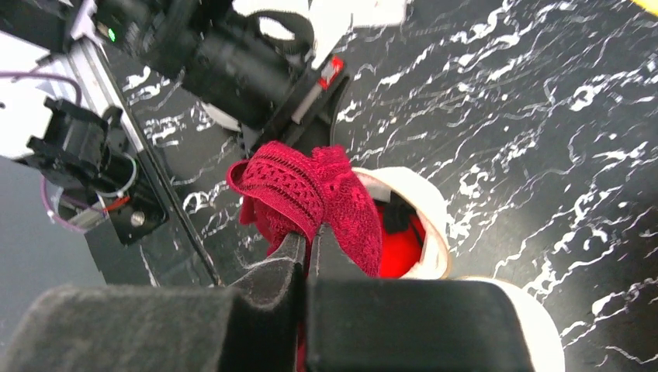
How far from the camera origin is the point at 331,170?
0.157m

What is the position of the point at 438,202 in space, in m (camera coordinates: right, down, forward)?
(0.110, 0.013, 0.340)

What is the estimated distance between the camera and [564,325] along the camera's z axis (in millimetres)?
353

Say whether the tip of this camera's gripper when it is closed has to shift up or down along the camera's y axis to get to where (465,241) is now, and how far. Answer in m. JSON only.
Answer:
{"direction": "down", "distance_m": 0.044}

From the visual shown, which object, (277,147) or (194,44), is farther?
(194,44)

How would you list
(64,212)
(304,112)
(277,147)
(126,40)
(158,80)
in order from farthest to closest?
(158,80), (64,212), (304,112), (126,40), (277,147)

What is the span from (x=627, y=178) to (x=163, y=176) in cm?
60.1

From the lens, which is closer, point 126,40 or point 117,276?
point 126,40

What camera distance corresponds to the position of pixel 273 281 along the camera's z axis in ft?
0.263

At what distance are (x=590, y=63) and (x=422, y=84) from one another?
228 millimetres

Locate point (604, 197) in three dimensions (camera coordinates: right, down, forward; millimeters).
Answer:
(326, 9, 394)

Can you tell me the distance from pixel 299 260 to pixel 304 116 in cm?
14.7

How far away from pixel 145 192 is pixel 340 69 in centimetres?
37.2

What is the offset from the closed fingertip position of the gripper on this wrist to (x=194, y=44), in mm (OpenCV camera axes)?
(-70, -101, 42)

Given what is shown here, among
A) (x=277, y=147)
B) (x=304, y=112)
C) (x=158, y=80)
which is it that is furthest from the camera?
(x=158, y=80)

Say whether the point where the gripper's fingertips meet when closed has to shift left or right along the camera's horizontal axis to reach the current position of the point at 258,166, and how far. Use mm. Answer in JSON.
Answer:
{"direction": "left", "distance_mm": 21}

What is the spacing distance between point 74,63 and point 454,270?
0.693 m

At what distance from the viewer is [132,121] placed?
51.9 cm

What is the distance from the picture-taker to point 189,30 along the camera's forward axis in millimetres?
183

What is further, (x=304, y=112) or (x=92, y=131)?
(x=92, y=131)

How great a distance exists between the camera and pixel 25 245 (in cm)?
46.3

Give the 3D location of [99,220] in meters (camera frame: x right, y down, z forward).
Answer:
(-0.320, 0.043, 0.463)

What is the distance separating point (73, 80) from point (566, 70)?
2.521 feet

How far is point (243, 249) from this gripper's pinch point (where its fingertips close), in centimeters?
30.0

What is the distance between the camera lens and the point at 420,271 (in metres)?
0.327

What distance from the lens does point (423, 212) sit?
313 millimetres

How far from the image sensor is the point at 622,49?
0.459 m
